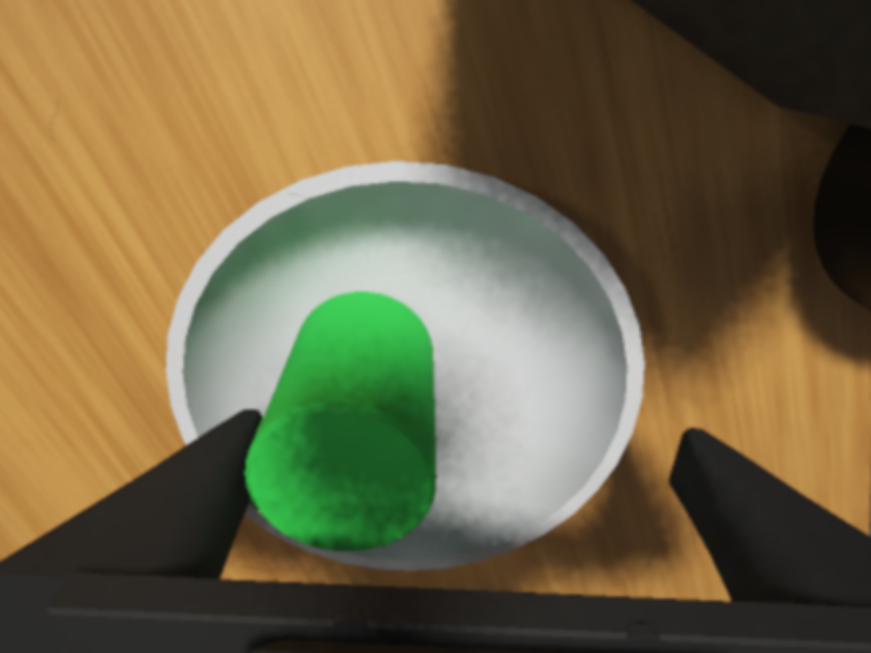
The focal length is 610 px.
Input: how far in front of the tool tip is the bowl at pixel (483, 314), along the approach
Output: 3 centimetres
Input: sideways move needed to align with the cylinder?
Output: left: 2 centimetres
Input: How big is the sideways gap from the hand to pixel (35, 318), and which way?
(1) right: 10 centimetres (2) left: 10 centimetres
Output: 2
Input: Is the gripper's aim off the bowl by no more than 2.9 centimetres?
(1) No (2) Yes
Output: 2
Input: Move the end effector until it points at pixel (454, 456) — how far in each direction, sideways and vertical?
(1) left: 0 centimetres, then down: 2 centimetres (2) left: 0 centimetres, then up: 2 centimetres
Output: 1
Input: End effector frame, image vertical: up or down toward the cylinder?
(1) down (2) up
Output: 2
